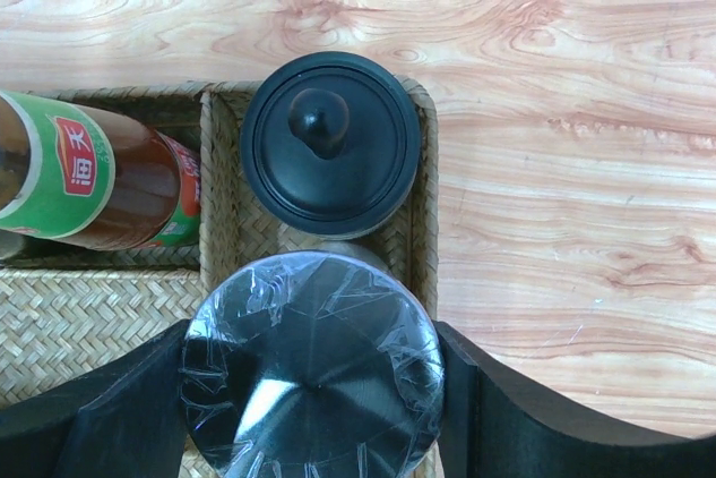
When the black-lidded jar @ (328, 142) and the silver cap @ (310, 380) are compared by distance to the camera, the closer is the silver cap.
The 3D distance between the silver cap @ (310, 380) and the black-lidded jar @ (328, 142) comes to 3 in.
